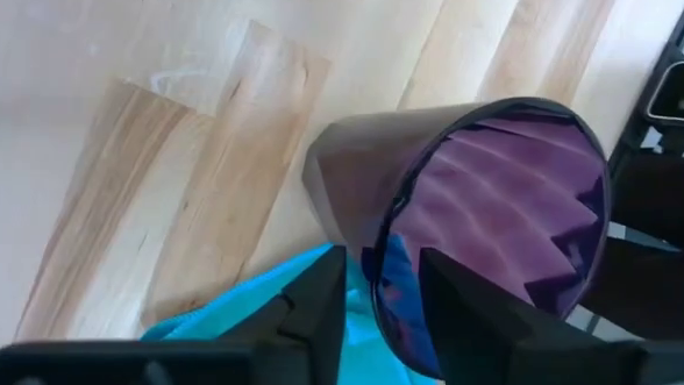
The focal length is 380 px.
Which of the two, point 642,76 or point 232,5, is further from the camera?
point 642,76

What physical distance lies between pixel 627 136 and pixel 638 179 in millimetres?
35

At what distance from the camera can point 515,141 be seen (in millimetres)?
117

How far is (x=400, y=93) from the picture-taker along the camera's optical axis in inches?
8.23

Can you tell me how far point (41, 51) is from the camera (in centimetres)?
14.9

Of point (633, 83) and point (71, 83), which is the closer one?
point (71, 83)

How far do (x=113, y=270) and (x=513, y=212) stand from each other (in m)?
0.179

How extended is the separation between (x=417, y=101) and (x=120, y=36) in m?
0.147

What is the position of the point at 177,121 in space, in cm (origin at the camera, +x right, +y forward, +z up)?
(-7.5, 17.3, 3.2)

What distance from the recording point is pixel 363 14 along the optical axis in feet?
0.625

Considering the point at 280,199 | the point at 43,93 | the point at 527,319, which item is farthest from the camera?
the point at 280,199

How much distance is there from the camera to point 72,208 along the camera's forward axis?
0.549 ft

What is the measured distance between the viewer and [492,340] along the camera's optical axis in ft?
0.204

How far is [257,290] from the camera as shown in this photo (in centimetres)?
20.2

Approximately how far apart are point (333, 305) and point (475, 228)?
0.081 m

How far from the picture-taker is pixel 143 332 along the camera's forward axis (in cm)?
19.3

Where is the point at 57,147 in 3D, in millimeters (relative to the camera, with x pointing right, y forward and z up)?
(-120, 160, 19)

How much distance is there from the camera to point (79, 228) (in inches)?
6.71

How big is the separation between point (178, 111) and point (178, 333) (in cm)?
10.9

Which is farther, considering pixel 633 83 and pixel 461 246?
pixel 633 83

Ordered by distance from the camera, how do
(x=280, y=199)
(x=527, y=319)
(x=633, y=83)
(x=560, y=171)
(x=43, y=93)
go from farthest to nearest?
(x=633, y=83)
(x=280, y=199)
(x=43, y=93)
(x=560, y=171)
(x=527, y=319)

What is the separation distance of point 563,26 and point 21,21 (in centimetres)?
28.3

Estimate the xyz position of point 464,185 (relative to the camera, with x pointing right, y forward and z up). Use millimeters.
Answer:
(45, 137, 3)
